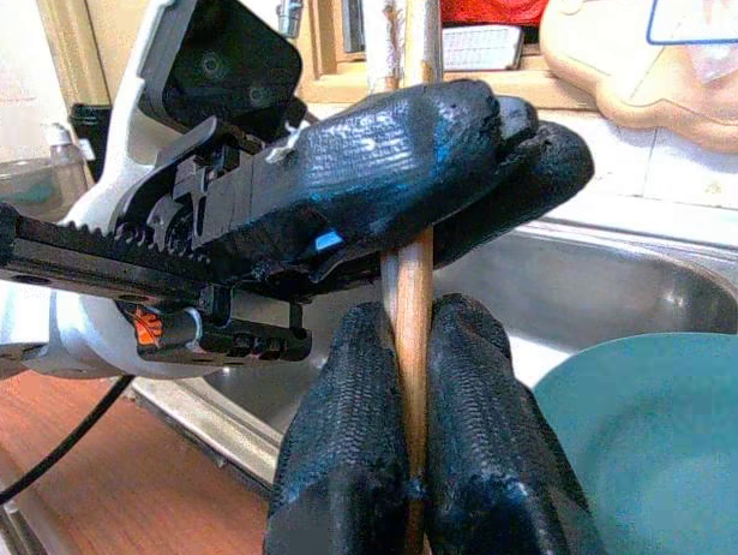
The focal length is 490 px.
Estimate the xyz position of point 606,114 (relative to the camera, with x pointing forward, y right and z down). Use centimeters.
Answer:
(51.1, 25.3, -17.3)

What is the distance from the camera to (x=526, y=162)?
80mm

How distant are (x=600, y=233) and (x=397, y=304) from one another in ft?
1.559

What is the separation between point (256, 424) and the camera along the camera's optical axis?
0.259 m

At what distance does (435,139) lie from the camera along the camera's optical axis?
0.240ft

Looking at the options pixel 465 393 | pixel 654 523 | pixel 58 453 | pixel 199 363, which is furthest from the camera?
pixel 58 453

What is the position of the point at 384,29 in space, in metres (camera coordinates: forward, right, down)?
(0.101, 0.003, -0.052)

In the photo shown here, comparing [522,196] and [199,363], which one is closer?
[522,196]

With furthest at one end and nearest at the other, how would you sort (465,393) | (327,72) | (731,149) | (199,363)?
(327,72)
(731,149)
(199,363)
(465,393)

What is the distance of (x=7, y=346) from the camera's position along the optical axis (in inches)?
6.74

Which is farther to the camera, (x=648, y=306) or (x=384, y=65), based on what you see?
(x=648, y=306)

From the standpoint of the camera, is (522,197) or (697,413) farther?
(697,413)

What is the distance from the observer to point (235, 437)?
0.243 metres

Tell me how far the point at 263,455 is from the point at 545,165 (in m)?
0.203

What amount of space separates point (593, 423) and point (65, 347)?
8.68 inches

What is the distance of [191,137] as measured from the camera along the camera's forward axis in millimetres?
132

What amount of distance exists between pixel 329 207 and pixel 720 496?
216 mm

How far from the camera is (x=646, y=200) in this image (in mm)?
514

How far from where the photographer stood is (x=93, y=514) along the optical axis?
0.213 metres

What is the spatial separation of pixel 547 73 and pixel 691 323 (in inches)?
12.71

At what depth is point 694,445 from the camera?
0.219m

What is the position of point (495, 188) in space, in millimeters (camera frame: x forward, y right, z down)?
(85, 22, -16)

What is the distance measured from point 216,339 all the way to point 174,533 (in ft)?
0.435
